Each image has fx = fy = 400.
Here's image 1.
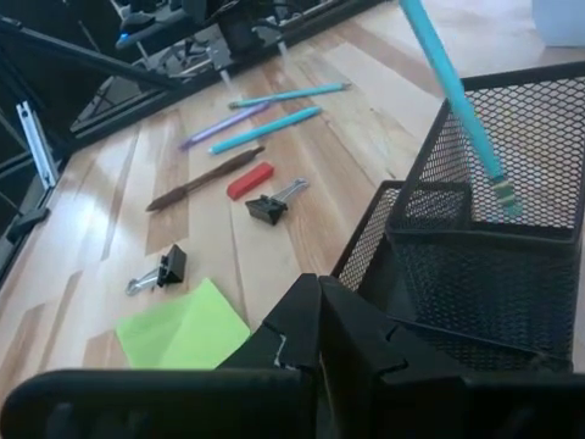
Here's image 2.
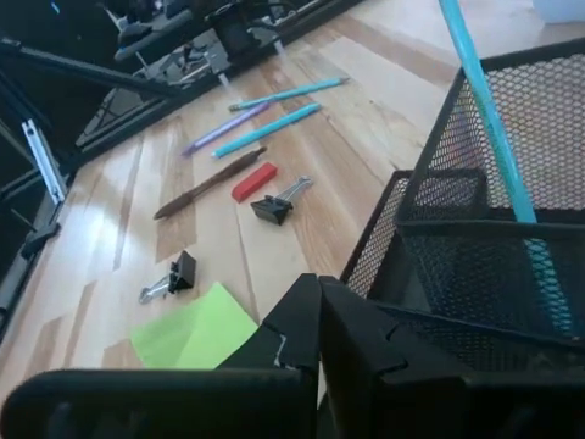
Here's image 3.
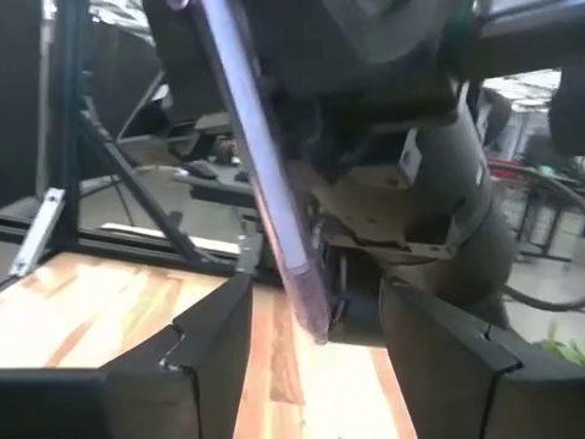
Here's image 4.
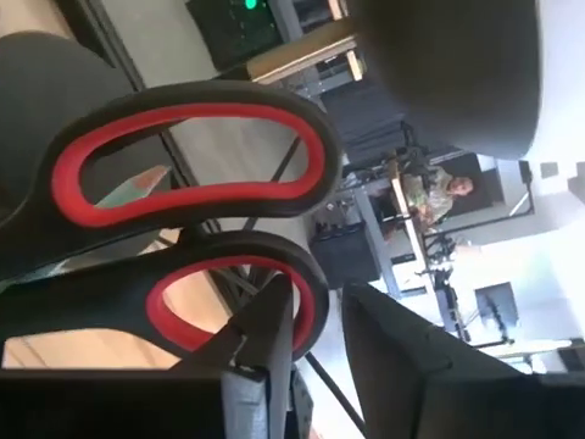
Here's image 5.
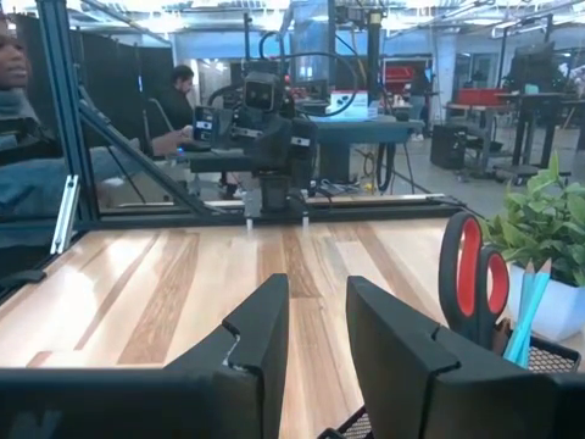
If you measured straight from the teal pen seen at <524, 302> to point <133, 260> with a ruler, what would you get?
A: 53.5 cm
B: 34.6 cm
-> A
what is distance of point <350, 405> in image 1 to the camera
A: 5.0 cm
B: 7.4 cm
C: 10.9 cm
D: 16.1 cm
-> B
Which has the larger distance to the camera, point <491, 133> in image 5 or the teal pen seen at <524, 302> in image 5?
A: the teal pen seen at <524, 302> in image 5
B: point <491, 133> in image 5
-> B
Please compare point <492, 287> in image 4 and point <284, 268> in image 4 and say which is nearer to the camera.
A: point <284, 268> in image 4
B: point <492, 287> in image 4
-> A
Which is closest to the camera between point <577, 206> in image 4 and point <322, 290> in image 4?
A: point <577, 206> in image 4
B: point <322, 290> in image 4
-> B
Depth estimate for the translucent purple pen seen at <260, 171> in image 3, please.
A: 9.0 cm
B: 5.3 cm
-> A
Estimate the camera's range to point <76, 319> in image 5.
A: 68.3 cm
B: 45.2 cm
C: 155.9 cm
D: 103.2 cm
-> B
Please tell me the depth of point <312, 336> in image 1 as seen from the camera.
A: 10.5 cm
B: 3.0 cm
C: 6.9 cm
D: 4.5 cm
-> C
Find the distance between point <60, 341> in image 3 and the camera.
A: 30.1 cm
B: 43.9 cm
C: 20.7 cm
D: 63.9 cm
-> B
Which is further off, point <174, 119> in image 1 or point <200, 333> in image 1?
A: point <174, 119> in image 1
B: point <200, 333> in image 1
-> A
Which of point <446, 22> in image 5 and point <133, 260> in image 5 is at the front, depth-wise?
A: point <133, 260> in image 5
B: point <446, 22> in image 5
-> A
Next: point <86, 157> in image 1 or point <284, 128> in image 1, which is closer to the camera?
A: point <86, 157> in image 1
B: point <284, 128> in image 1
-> B
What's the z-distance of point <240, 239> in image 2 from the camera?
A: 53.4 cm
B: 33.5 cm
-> B
